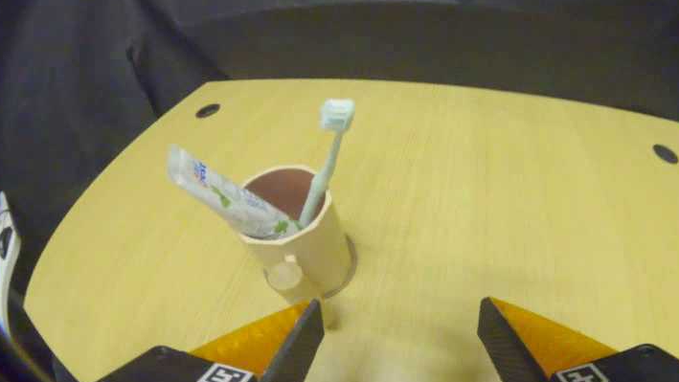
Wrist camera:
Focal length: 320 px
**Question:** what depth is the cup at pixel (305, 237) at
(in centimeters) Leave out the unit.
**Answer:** 19.5

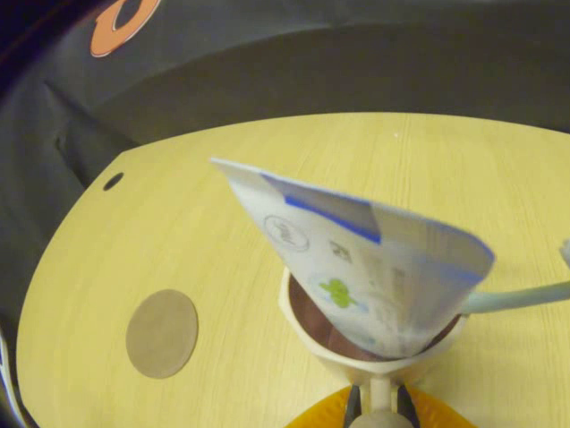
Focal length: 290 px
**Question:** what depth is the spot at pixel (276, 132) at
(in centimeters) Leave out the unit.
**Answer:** 45.0

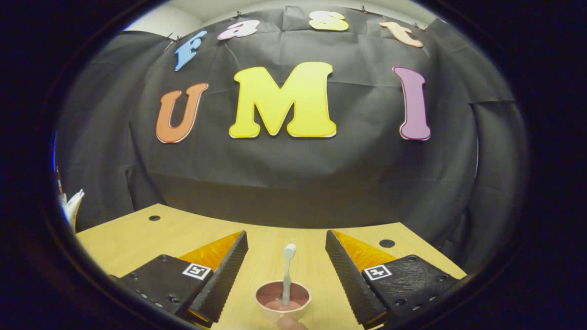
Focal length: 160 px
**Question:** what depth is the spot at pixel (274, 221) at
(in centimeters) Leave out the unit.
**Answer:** 52.1

